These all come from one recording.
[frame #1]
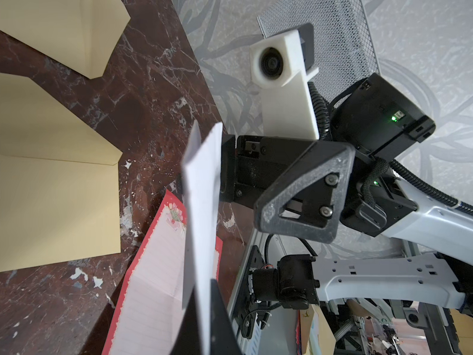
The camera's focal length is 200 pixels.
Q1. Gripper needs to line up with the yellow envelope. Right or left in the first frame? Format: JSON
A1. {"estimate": "left"}

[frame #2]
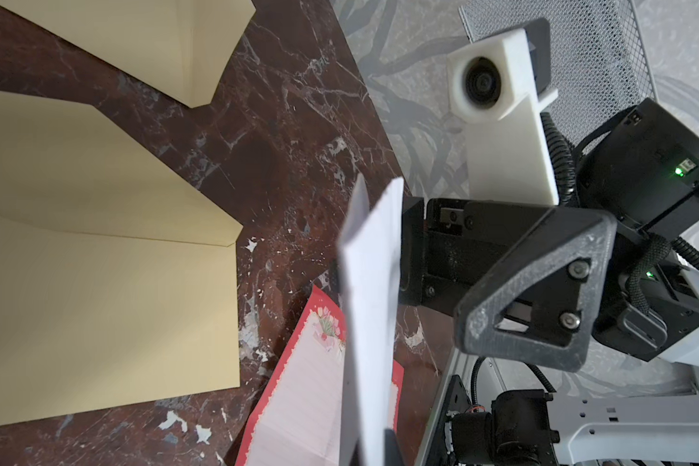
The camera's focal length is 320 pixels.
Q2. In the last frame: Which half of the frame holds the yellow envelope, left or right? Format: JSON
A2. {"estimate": "left"}

